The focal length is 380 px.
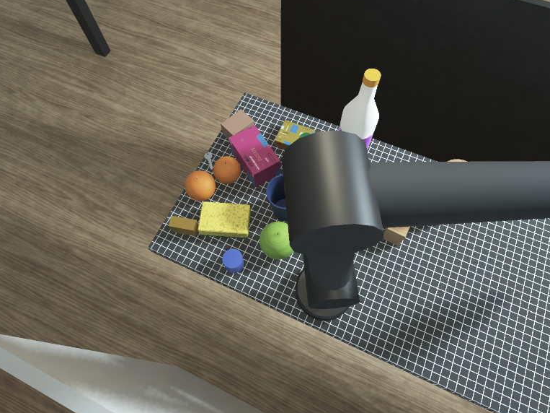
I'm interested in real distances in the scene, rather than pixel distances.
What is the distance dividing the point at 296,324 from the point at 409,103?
0.965 meters

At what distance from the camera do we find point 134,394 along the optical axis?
0.630 metres

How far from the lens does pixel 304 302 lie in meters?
0.799

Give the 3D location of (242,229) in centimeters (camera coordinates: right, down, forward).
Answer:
(-7.3, 5.1, 87.0)

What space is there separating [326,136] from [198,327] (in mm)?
1402

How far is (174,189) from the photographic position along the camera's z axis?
1.885m

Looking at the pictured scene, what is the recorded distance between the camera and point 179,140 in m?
2.005

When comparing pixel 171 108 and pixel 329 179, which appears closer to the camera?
pixel 329 179

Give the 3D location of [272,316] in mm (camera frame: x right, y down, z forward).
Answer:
(-9, 464, 1624)

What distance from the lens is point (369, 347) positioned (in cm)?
79.4

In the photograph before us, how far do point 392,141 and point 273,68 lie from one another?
1.062 m

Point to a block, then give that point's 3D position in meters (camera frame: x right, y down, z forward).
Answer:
(184, 225), at (-0.206, 0.043, 0.872)

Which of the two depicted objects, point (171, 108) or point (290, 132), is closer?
point (290, 132)

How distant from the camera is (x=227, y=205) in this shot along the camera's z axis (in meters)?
0.896

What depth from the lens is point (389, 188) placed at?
15.31 inches

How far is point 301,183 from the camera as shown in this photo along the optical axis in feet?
1.238

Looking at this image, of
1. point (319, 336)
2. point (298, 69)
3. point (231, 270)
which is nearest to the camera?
point (231, 270)

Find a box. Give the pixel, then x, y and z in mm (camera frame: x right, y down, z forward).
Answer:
(236, 123), at (-97, -210, 979)

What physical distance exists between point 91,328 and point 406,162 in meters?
1.602

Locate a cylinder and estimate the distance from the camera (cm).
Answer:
[233,261], 83.4 cm
